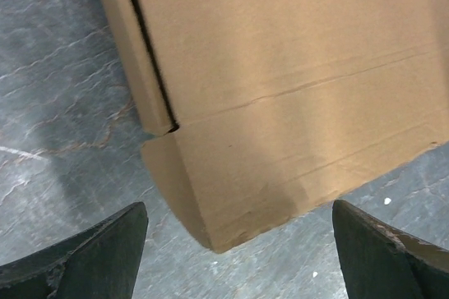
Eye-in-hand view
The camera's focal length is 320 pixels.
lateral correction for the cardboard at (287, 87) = 2.5 cm to the right
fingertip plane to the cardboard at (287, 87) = 4.5 cm
